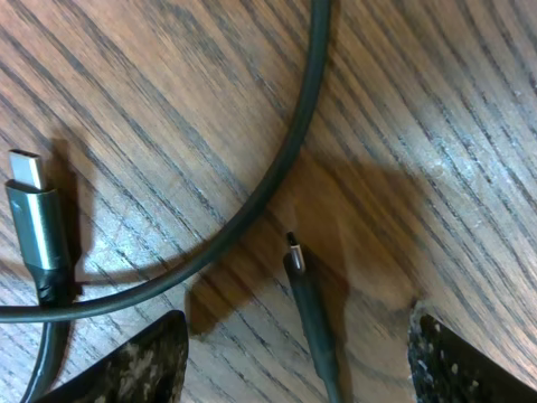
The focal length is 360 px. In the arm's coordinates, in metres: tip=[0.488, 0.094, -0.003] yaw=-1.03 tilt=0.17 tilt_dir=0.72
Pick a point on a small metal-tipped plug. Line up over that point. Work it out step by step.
Small metal-tipped plug: pixel (294, 256)
Where the gripper would land: (297, 329)
Gap right in the picture ≈ -0.002 m
Gap up in the picture ≈ 0.021 m
Picture right, in the arm's axes = (cos(yaw), sin(yaw)) = (cos(-1.03), sin(-1.03)) = (0.515, -0.857)
Picture up, in the arm's axes = (-sin(yaw), cos(yaw)) = (0.857, 0.515)
Move = gap right × picture right + gap up × picture up = -0.002 × (0.515, -0.857) + 0.021 × (0.857, 0.515) = (0.017, 0.013) m
New position = tip + move = (0.488, 0.094) + (0.017, 0.013) = (0.505, 0.107) m
Distance to move = √(0.017² + 0.013²) = 0.021 m
Lined up before moving (within 0.02 m)? 0.021 ≥ 0.02, so no
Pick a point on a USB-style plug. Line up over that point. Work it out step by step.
USB-style plug: pixel (37, 218)
Where the gripper would land: (297, 329)
Gap right in the picture ≈ -0.059 m
Gap up in the picture ≈ 0.032 m
Picture right, in the arm's axes = (cos(yaw), sin(yaw)) = (cos(-1.03), sin(-1.03)) = (0.515, -0.857)
Picture up, in the arm's axes = (-sin(yaw), cos(yaw)) = (0.857, 0.515)
Move = gap right × picture right + gap up × picture up = -0.059 × (0.515, -0.857) + 0.032 × (0.857, 0.515) = (-0.003, 0.067) m
New position = tip + move = (0.488, 0.094) + (-0.003, 0.067) = (0.485, 0.161) m
Distance to move = √((-0.003)² + 0.067²) = 0.067 m
Lined up before moving (within 0.02 m)? 0.067 ≥ 0.02, so no
